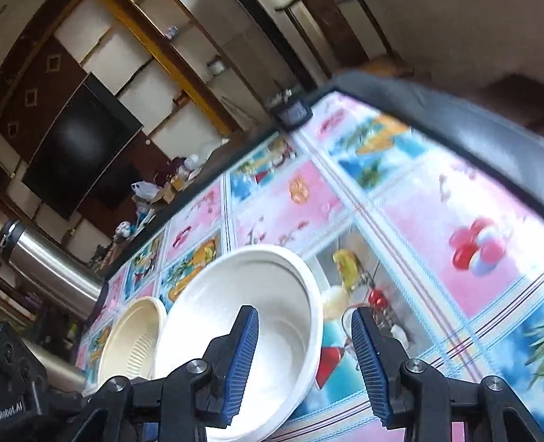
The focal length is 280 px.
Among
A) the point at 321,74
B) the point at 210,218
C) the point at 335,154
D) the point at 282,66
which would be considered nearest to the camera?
the point at 335,154

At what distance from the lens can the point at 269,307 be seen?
0.21m

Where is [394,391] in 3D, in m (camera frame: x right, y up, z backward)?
(0.034, -0.048, -0.063)

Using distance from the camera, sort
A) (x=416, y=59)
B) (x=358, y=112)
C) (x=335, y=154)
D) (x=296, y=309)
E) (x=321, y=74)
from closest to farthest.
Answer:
(x=296, y=309)
(x=335, y=154)
(x=358, y=112)
(x=416, y=59)
(x=321, y=74)

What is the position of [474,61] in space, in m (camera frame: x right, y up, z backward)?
(0.740, 0.634, -0.718)

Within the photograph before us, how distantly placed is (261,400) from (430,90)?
1.257 ft

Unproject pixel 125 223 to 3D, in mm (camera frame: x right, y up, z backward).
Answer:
(-1404, -2, -2400)

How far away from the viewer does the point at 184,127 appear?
217.9 centimetres

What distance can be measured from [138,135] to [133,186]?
0.44 m

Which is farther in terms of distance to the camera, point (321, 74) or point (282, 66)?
point (282, 66)

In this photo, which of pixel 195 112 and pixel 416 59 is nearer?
pixel 416 59

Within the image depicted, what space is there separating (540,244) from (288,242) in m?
0.22

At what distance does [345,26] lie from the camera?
113.0 cm

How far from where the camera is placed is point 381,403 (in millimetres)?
64

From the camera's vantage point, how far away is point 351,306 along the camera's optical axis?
7.14 inches

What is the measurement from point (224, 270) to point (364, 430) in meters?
0.16

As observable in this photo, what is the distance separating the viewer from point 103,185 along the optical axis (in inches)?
87.73

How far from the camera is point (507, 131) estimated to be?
0.17 meters

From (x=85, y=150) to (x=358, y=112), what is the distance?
237.7 centimetres

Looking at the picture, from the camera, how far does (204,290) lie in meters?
0.22

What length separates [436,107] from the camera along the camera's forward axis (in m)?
0.26

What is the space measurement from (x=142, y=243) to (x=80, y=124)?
6.479ft
